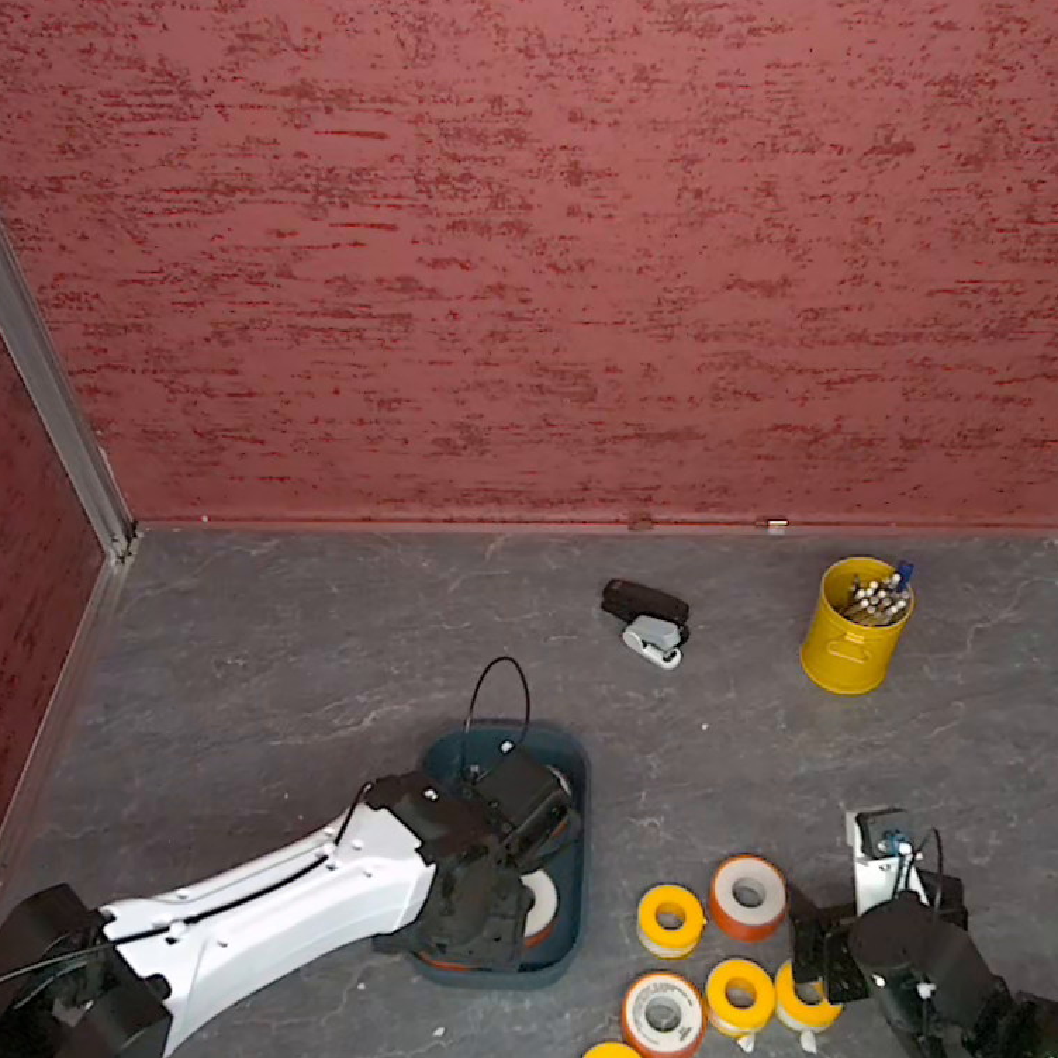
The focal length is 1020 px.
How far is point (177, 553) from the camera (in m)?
1.212
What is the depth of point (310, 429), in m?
1.157
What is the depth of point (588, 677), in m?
1.097
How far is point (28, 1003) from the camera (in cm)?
48.1
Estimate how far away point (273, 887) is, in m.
0.520
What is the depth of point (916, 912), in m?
0.632
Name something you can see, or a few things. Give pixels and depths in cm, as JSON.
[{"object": "yellow pen cup", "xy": [864, 605], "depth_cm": 94.2}, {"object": "black white stapler", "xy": [654, 629], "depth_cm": 110.2}]
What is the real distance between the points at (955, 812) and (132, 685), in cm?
86.0
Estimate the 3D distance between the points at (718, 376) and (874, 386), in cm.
17.3
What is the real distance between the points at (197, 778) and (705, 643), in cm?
55.1
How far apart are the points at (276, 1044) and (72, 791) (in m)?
0.354
